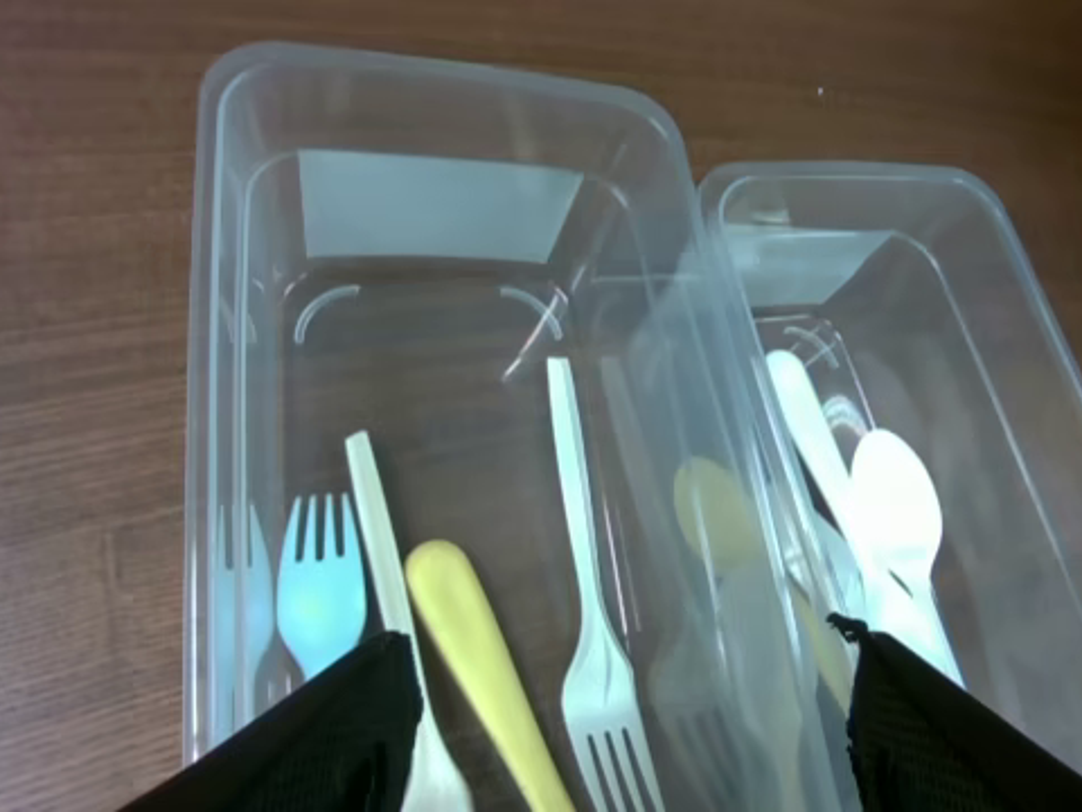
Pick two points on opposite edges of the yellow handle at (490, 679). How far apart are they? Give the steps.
Physical size ≈ 1.7 cm
Edge pixels: (465, 692), (514, 668)
Size in pixels = √((514 - 465)² + (692 - 668)²) = 55 px
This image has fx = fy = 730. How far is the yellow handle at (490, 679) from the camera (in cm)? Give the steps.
Distance = focal length · physical size / size in pixels = 730 · 1.7 / 55 = 22.6 cm
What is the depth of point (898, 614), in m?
0.30
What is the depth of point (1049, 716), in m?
0.30
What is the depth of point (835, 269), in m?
0.31
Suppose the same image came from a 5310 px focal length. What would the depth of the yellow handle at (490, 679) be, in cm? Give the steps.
Distance = focal length · physical size / size in pixels = 5310 · 1.7 / 55 = 164.1 cm
